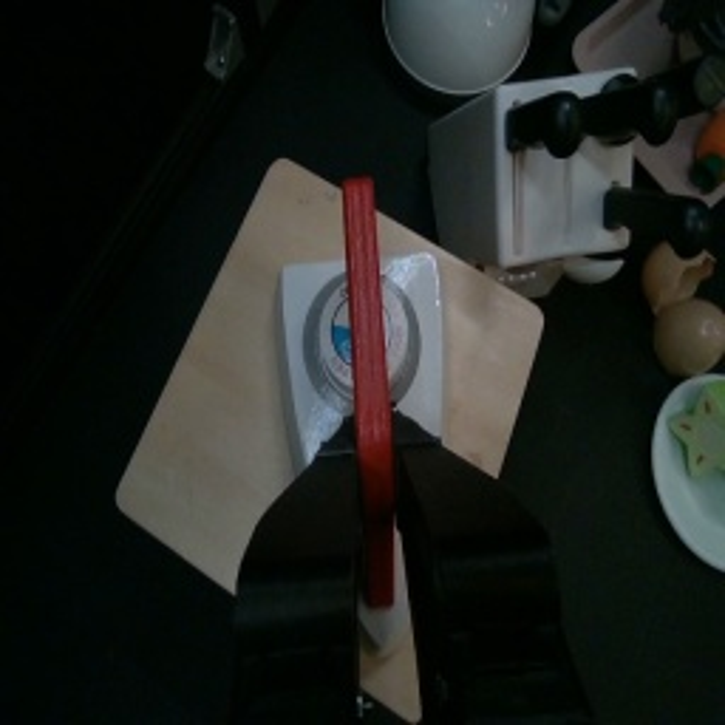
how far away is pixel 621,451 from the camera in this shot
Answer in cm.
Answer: Around 32.8 centimetres.
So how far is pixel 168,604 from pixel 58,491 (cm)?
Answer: They're about 10.9 centimetres apart.
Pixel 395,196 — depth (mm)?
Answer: Around 371 millimetres.
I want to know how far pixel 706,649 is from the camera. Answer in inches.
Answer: 11.9 inches.
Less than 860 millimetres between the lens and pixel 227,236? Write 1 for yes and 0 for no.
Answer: 1
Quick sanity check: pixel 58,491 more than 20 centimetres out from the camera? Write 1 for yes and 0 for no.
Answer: 1
